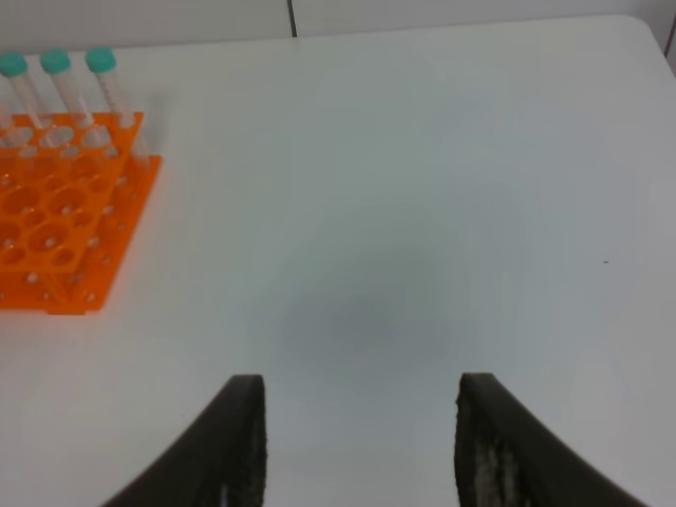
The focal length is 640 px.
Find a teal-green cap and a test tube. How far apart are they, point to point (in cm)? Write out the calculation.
Teal-green cap: at (99, 58), depth ≈ 46.9 cm
Test tube: at (55, 62), depth ≈ 47.3 cm
Difference across the image ≈ 3.4 cm
Depth difference = 47.3 − 46.9 = 0.4 cm
Total distance = √(difference across the image² + depth difference²) = √(3.4² + 0.4²) = 3.4 cm
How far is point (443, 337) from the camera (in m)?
0.434
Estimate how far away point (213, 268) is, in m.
0.486
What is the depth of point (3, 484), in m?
0.389
